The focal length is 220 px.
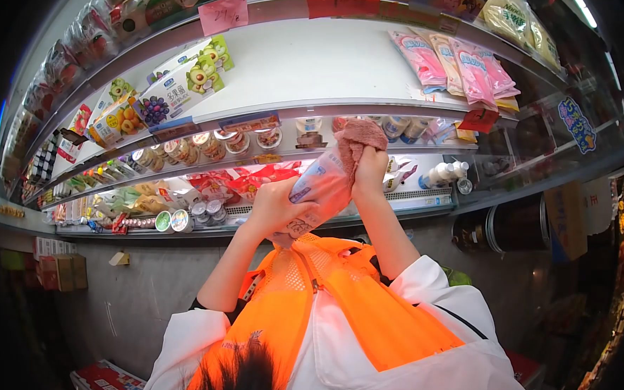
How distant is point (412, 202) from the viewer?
103.7cm

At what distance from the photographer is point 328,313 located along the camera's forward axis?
241 millimetres

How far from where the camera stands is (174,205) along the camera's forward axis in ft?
3.042

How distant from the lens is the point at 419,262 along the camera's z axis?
0.324 m

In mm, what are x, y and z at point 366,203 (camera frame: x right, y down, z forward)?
(85, 13, 337)

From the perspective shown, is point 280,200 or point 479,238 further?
point 479,238

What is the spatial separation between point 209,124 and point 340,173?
15.39 inches

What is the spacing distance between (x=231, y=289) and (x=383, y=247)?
26.4cm

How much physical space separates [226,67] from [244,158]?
34.5cm

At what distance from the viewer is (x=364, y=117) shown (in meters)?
0.635

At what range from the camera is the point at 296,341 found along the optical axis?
198 mm

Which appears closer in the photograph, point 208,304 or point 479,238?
point 208,304

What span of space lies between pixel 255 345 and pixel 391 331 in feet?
0.492

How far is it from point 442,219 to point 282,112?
1351 millimetres

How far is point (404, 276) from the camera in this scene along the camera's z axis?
1.022 ft

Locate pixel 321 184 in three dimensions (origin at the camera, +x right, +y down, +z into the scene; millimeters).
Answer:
(14, -16, 340)

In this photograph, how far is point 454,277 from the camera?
990 millimetres

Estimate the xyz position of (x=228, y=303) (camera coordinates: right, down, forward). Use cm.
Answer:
(-14.1, 18.1, 31.1)

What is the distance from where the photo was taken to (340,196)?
36.6 cm

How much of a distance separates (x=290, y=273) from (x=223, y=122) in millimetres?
394
